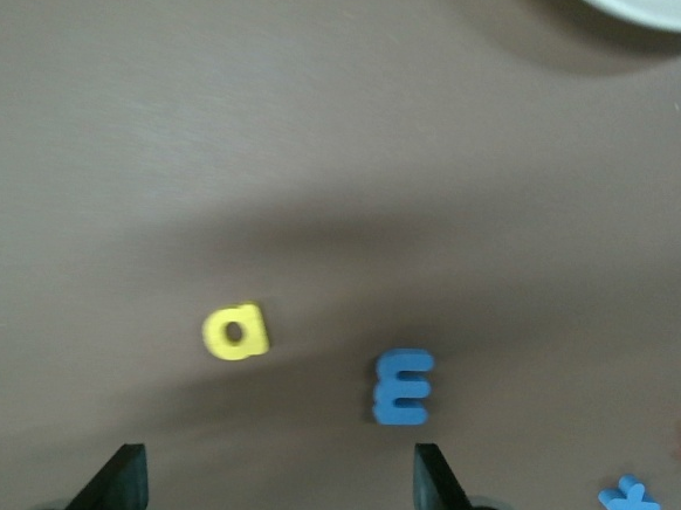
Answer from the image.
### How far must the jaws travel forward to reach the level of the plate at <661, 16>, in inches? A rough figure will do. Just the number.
1

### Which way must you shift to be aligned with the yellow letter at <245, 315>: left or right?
left

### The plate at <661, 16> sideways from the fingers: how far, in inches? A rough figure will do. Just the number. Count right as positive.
+6

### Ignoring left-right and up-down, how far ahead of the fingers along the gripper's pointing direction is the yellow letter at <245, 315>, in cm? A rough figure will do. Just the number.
4

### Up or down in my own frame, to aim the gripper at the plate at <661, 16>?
up

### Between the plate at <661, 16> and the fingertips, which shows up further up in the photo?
the plate at <661, 16>

